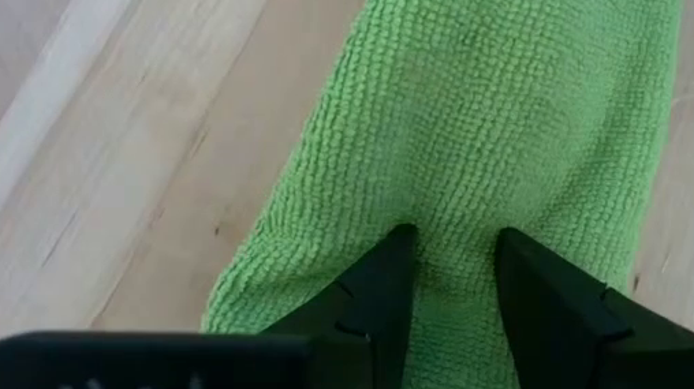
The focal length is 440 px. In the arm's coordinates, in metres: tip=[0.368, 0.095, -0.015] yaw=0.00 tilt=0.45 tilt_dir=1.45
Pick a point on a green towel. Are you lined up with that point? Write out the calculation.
Green towel: pixel (485, 128)
Spot straight below the gripper: (453, 250)
Gap right in the image ≈ 0.005 m
Gap up in the image ≈ 0.028 m
Image right, in the arm's axes = (cos(yaw), sin(yaw)) = (cos(0.00), sin(0.00)) = (1.000, 0.000)
Image up, in the arm's axes = (-sin(yaw), cos(yaw)) = (0.000, 1.000)
Move = gap right × image right + gap up × image up = 0.005 × (1.000, 0.000) + 0.028 × (0.000, 1.000) = (0.005, 0.028) m
Goal = tip + move = (0.368, 0.095) + (0.005, 0.028) = (0.373, 0.123) m
Distance to move = √(0.005² + 0.028²) = 0.028 m
Lined up (within 0.02 m)? 0.028 ≥ 0.02, so no
